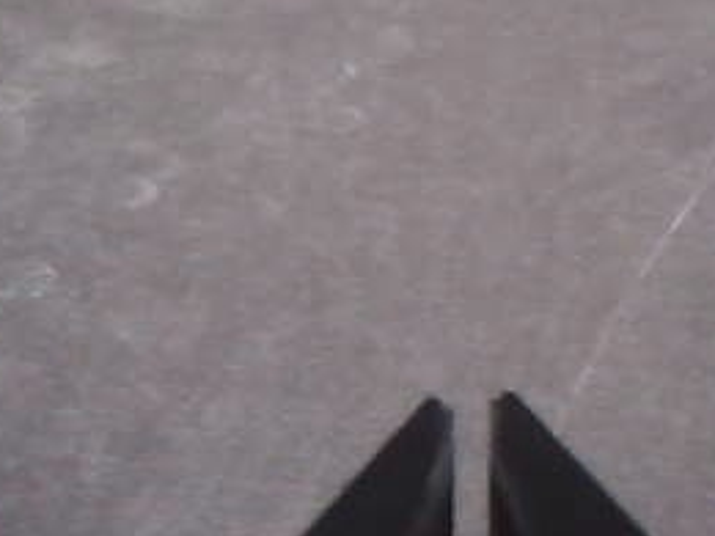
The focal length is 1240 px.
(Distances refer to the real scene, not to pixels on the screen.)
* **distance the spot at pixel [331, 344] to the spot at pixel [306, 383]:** 1.4 cm
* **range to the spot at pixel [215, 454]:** 28.0 cm
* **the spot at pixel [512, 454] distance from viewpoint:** 10.9 cm
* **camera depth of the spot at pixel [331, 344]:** 30.8 cm
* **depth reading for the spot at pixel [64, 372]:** 29.8 cm
